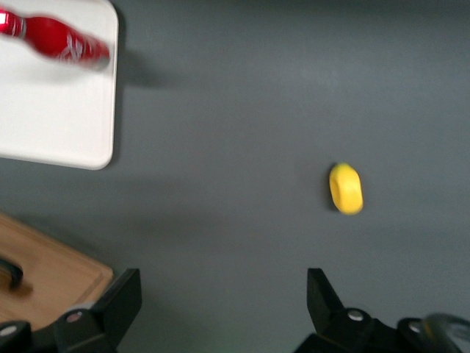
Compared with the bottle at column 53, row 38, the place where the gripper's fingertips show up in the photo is lower.
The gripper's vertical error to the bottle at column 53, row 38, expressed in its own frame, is 19.2cm up.
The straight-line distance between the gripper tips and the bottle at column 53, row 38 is 34.8cm.
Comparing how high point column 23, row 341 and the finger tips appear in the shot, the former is lower.
